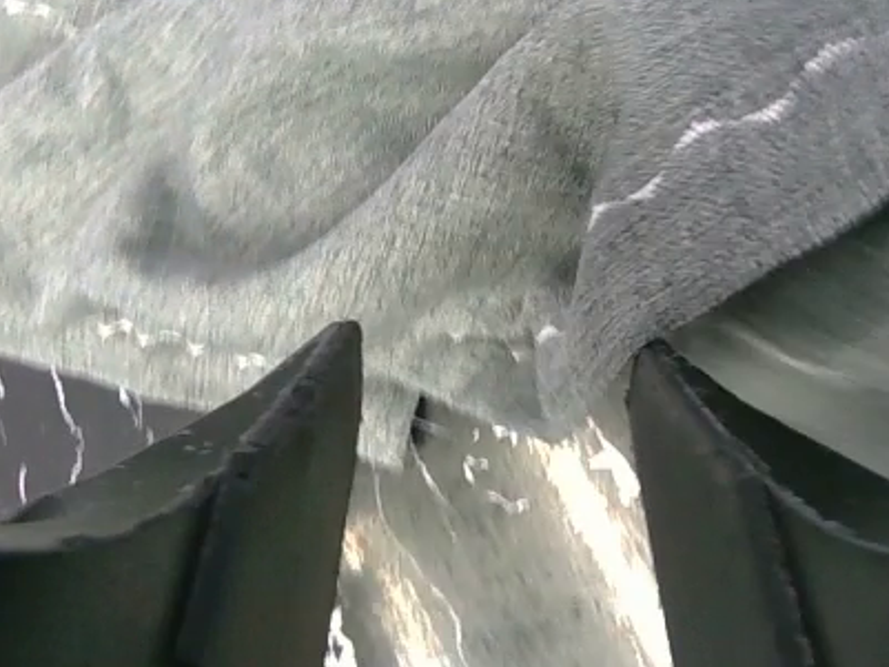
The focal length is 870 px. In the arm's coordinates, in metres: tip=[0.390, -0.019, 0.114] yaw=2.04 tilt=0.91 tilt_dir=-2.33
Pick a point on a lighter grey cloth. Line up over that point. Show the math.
Lighter grey cloth: at (515, 111)
Spot straight below the gripper: (636, 299)
Offset right in the picture ≈ -0.016 m
Offset up in the picture ≈ 0.048 m
Picture right, in the arm's axes = (cos(yaw), sin(yaw)) = (cos(2.04), sin(2.04)) = (-0.452, 0.892)
Picture up, in the arm's axes = (-sin(yaw), cos(yaw)) = (-0.892, -0.452)
Move = offset right * picture right + offset up * picture up = -0.016 * (-0.452, 0.892) + 0.048 * (-0.892, -0.452) = (-0.036, -0.036) m
Target = tip + move = (0.390, -0.019) + (-0.036, -0.036) = (0.354, -0.055) m
Length of the move = sqrt((-0.036)^2 + (-0.036)^2) = 0.051 m
Lined up before the move (within 0.02 m)? 0.051 >= 0.02, so no
